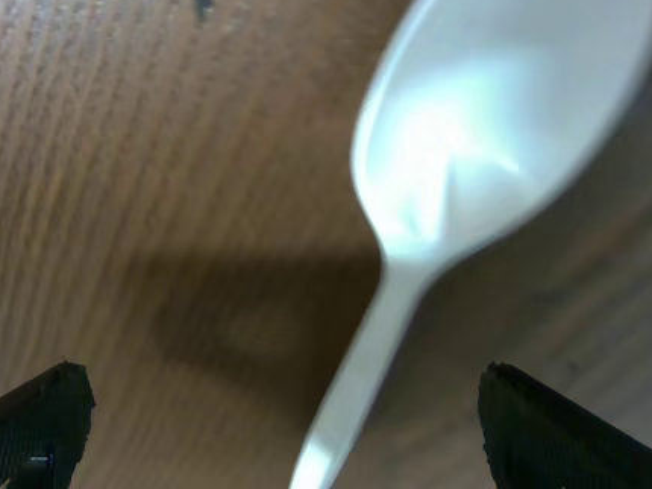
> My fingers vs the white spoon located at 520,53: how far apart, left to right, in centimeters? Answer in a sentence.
The arm's lateral step to align the jaws with the white spoon located at 520,53 is 4 centimeters right.
